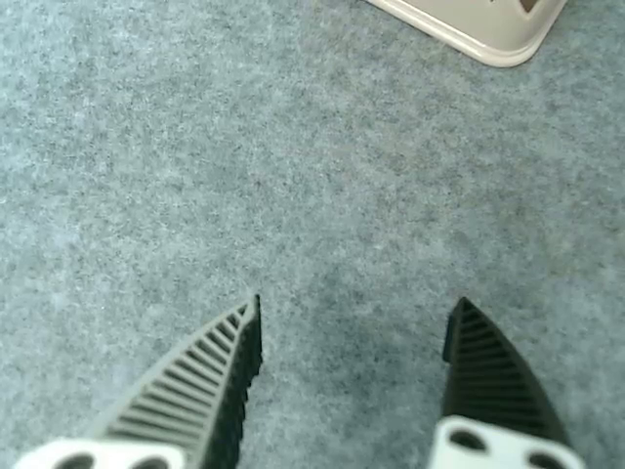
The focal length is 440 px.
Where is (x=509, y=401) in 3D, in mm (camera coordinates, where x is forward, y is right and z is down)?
(85, 38, 32)

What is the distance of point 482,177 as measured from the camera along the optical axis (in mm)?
195

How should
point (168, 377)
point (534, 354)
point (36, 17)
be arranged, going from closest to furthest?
point (168, 377), point (534, 354), point (36, 17)

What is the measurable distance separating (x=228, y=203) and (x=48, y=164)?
84mm

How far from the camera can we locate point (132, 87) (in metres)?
0.210

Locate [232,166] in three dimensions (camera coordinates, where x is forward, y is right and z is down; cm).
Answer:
(19.8, -3.5, -3.1)

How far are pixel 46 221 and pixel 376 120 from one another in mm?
153

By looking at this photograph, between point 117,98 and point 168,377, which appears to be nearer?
point 168,377

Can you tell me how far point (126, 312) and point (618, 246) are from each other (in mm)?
206

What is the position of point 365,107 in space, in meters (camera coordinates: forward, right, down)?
(0.205, 0.026, -0.059)

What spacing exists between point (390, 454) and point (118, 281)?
0.128 metres

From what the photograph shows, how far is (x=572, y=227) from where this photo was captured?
18.8cm

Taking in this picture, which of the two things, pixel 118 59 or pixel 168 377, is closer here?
pixel 168 377

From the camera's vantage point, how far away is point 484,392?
8.7cm

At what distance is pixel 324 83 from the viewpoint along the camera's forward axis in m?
0.209

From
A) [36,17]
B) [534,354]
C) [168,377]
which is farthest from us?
[36,17]

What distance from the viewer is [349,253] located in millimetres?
187

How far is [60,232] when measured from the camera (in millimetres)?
191

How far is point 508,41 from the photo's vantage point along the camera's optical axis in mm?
204

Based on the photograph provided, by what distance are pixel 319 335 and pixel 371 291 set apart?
0.028 m

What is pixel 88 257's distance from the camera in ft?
0.617

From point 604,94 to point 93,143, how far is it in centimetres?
23.7

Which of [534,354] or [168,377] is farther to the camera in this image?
[534,354]
